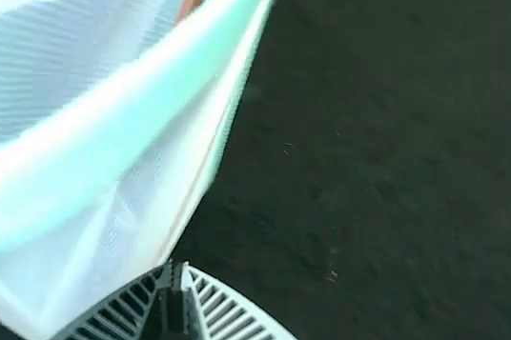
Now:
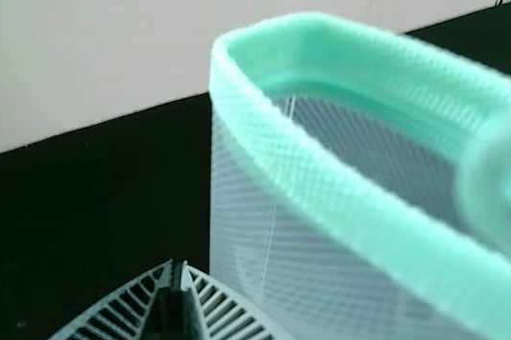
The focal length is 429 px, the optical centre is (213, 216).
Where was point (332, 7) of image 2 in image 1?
out of view
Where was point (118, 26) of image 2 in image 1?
out of view
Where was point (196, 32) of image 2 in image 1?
out of view
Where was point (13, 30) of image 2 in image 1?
out of view
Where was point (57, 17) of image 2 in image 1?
out of view
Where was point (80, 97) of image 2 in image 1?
out of view
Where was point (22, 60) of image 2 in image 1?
out of view
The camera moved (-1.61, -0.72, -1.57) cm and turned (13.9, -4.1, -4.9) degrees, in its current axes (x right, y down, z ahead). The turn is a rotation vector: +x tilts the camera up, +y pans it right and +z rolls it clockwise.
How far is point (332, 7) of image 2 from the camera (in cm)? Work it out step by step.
In image 1: out of view, so can't triangulate
Estimated depth ≈ 45.3 cm
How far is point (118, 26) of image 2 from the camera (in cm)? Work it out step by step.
In image 1: out of view, so can't triangulate
Estimated depth ≈ 37.2 cm
